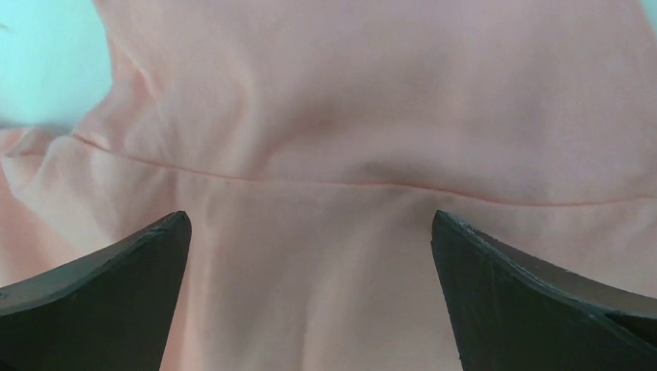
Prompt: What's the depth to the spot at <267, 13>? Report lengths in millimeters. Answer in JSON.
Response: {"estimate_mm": 164}

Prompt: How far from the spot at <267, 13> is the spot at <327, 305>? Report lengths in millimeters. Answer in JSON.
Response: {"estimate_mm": 119}

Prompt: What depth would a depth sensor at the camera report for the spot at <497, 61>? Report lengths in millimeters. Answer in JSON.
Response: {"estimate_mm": 153}

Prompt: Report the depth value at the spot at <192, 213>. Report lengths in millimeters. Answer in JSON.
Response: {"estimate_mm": 172}

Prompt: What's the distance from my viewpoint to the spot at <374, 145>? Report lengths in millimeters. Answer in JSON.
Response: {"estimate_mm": 161}

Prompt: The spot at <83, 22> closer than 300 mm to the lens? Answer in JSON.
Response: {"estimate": true}

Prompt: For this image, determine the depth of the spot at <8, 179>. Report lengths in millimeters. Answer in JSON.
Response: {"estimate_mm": 184}

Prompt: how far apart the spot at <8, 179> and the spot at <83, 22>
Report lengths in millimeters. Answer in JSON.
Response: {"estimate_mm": 80}

